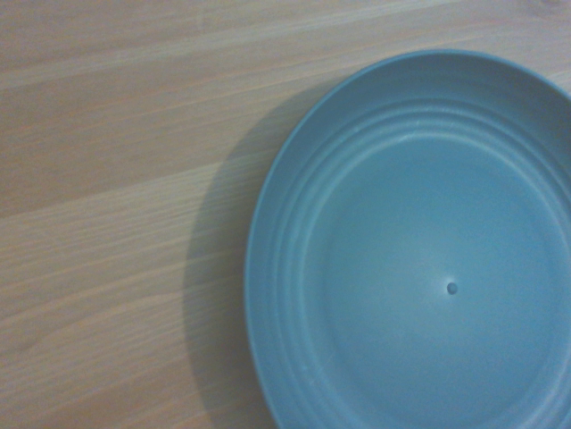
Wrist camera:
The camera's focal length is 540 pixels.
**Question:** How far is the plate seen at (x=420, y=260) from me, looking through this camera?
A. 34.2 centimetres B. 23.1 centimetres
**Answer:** B

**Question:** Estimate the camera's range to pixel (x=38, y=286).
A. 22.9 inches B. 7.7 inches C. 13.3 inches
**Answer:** B

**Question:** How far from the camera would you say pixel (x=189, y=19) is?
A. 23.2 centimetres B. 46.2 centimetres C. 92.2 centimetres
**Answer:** A

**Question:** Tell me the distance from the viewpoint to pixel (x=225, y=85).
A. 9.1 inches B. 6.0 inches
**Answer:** A

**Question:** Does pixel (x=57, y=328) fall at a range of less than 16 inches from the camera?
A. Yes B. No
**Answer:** A

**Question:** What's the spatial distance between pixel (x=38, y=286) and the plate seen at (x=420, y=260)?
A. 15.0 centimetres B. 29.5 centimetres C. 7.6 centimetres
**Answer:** A

